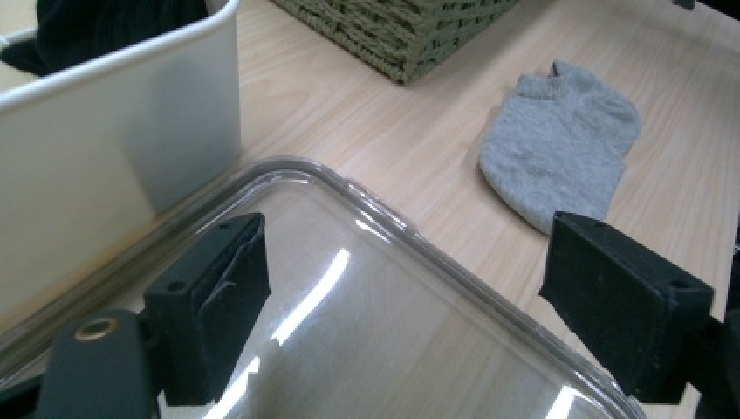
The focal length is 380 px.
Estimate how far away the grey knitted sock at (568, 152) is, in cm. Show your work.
Real span ~ 7.5 cm
Opposite edges: (500, 116), (618, 180)
Apparent span = sqrt((618 - 500)**2 + (180 - 116)**2) = 134 px
Depth = focal length * real span / apparent span = 380 * 7.5 / 134 = 21.3 cm
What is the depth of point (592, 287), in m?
0.079
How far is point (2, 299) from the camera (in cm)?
11.7
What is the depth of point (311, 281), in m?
0.152
